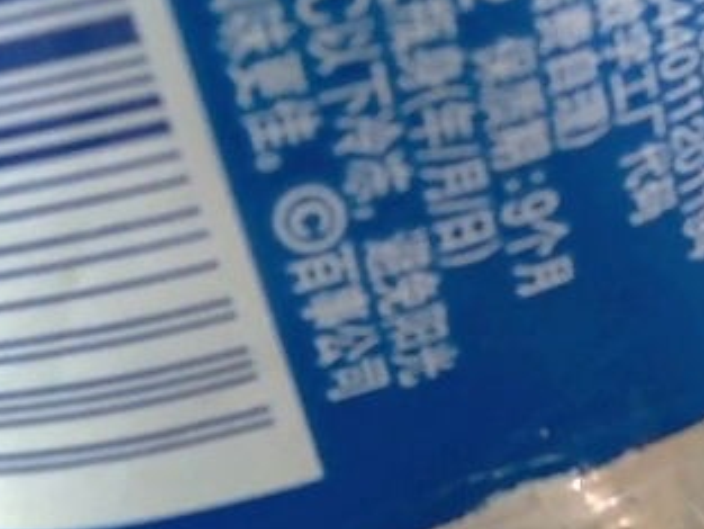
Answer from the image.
distance from camera to point (x=237, y=154)? Use millimetres. A rough figure will do. Number only.
=> 49
What's the length of the vector from point (x=518, y=163) to point (x=343, y=190)? Use millimetres. A rough figure will do. Number only.
=> 10
Give an estimate of the distance between point (x=630, y=248) and point (x=383, y=282). Use millimetres. A rough figure will do. Number only.
=> 16
Estimate the camera's range to point (x=354, y=404). Use millimetres. A rough figure will do. Number only.
=> 53
Can you tell if point (x=383, y=282) is more than 30 mm away from the camera?
=> Yep.
What distance is point (x=343, y=190) from the camera at? Use millimetres. A rough figure will do. Number only.
=> 50
Calculate the distance from point (x=138, y=59) to point (x=237, y=154). Use millimetres. A rough figure will do. Number only.
=> 7
Tell me the distance from the camera to point (x=518, y=163). Use millimetres. A rough figure will do. Number only.
=> 50
